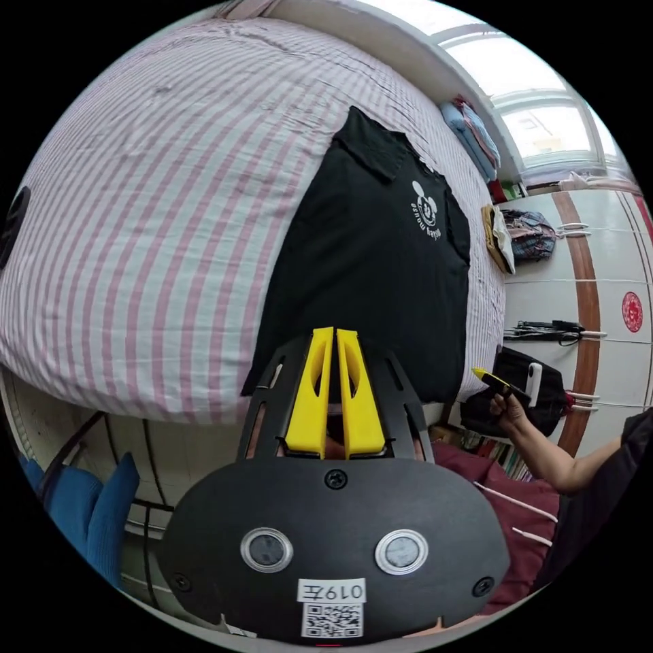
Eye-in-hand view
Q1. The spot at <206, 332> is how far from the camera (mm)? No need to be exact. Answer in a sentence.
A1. The camera is 212 mm from the spot at <206, 332>.

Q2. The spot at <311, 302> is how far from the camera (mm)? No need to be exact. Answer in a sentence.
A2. The camera is 286 mm from the spot at <311, 302>.

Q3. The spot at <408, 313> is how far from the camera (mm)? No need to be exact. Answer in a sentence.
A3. The camera is 398 mm from the spot at <408, 313>.

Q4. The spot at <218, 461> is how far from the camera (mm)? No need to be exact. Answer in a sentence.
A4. The camera is 714 mm from the spot at <218, 461>.

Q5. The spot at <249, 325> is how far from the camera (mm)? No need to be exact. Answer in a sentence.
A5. The camera is 244 mm from the spot at <249, 325>.

